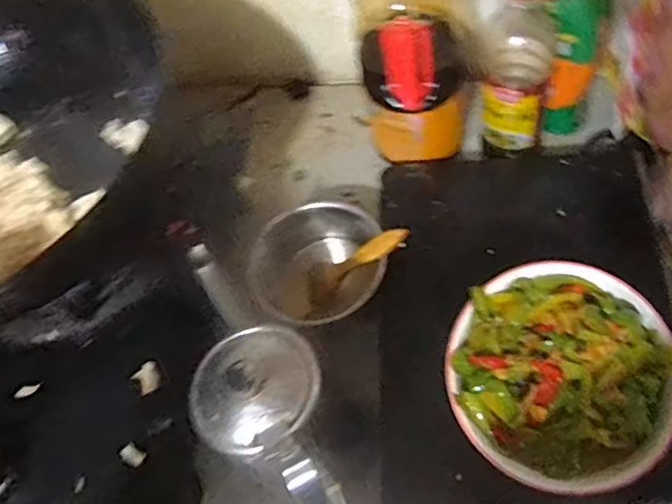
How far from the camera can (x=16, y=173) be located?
60.3cm

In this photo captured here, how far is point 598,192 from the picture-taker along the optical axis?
650 millimetres

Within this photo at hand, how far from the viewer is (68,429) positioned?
1.866 feet

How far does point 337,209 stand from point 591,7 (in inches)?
12.71

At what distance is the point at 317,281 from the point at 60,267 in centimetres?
22.4

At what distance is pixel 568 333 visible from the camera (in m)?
0.507

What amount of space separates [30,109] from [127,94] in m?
0.094

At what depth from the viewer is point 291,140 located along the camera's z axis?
0.784m

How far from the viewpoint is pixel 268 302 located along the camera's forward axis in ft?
2.028

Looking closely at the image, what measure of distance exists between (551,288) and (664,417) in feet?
0.458

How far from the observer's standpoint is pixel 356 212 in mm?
633

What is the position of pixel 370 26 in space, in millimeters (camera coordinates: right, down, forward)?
(34, -211, 574)

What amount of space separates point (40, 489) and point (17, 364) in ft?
0.351

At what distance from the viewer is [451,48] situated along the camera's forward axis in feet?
2.099

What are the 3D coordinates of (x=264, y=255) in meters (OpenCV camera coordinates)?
(-0.065, 0.002, 0.621)

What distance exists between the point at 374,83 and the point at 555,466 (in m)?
0.394

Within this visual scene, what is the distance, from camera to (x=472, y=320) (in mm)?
542

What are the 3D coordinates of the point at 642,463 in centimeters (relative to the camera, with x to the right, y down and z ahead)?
(24.5, 17.0, 47.5)

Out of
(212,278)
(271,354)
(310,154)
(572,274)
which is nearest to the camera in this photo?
(271,354)

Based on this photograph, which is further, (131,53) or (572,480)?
(131,53)

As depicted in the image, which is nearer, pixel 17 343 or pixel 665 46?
pixel 665 46

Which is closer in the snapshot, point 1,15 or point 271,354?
point 271,354

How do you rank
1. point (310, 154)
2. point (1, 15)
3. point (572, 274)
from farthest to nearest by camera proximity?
point (310, 154) → point (1, 15) → point (572, 274)
